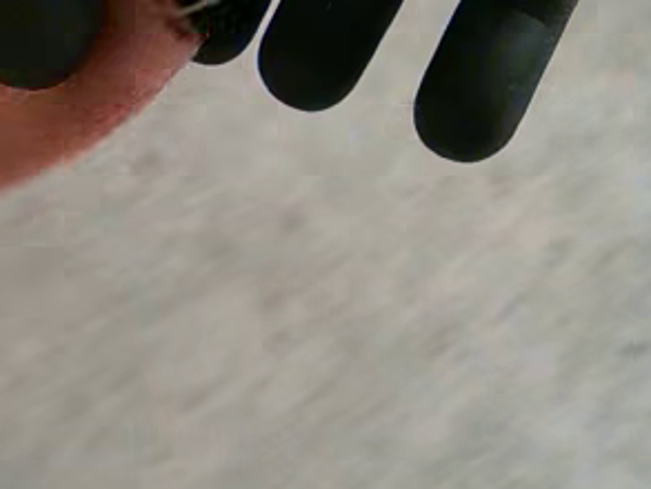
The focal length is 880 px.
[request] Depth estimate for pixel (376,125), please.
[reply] 64.1 cm.
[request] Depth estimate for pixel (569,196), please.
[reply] 71.5 cm.
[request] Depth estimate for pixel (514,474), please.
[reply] 67.0 cm.
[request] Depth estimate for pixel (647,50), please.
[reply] 76.8 cm.
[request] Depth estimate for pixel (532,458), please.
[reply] 67.8 cm.
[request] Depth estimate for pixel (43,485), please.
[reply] 51.7 cm.
